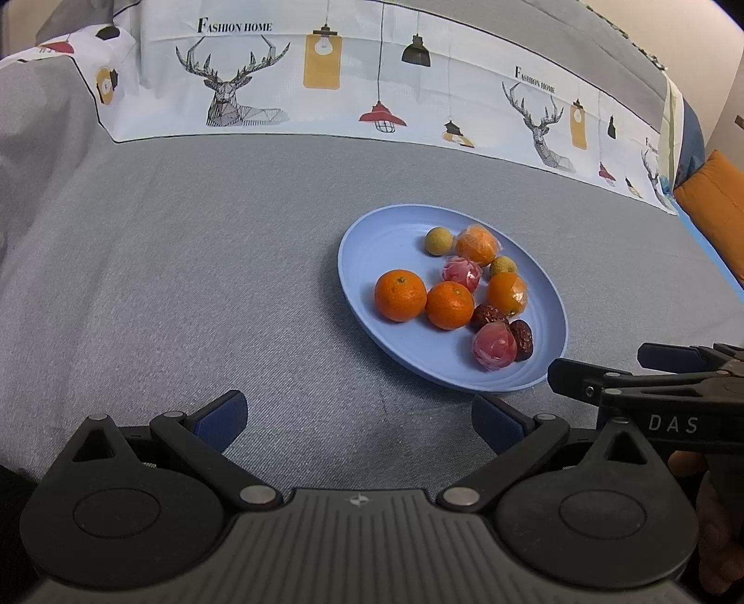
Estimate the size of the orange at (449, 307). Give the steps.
Physical size: about 3.5 cm
Edge pixels: (445, 329), (454, 282)
Apparent size = sqrt((454 - 445)^2 + (329 - 282)^2) = 48 px
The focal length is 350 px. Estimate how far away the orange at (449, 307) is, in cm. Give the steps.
Depth = focal length * physical size / apparent size = 350 * 3.5 / 48 = 25.5 cm
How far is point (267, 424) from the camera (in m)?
0.19
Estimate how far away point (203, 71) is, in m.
0.42
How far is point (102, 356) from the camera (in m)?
0.18
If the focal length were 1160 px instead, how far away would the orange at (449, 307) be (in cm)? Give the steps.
Depth = focal length * physical size / apparent size = 1160 * 3.5 / 48 = 84.6 cm
